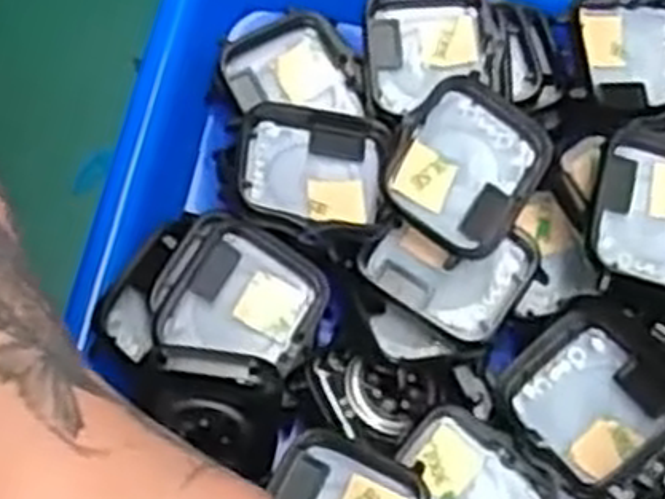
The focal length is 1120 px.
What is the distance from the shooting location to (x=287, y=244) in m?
0.301

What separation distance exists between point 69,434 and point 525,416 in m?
0.138

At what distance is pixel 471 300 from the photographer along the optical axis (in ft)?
1.007

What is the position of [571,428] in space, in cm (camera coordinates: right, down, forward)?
(6.1, 4.6, 29.4)

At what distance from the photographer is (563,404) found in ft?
0.976

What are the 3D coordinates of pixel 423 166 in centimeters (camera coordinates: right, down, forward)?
(2.4, -2.3, 30.4)

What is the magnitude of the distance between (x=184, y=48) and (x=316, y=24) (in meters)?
0.054

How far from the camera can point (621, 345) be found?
295 mm

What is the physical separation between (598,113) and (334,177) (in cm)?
7.8

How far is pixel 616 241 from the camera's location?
303mm

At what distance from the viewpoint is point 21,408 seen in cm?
20.4

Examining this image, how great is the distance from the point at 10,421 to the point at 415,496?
0.112 metres

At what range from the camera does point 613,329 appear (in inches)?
11.63

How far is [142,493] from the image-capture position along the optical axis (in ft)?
0.645

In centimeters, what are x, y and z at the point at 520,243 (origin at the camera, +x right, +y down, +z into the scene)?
(5.1, -0.2, 31.0)

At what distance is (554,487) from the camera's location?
293mm
